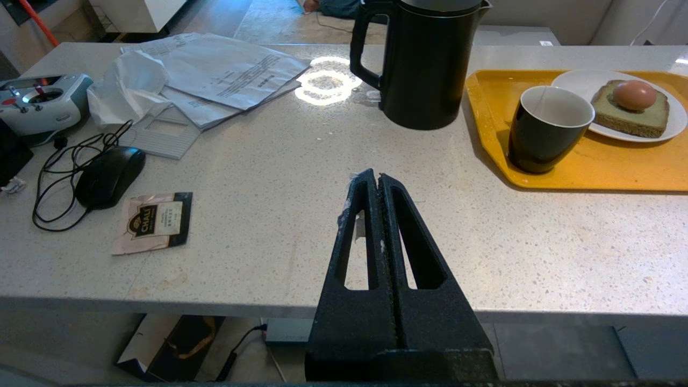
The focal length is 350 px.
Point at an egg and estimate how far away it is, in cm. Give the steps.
Location: (634, 93)
Opposite edges: (634, 80), (634, 110)
Apparent size = 110 - 80 = 30 px
Physical size ~ 4.9 cm
Distance = focal length * physical size / apparent size = 350 * 4.9 / 30 = 57.2 cm
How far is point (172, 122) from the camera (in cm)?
59.3
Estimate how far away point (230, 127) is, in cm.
58.9
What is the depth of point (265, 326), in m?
1.17
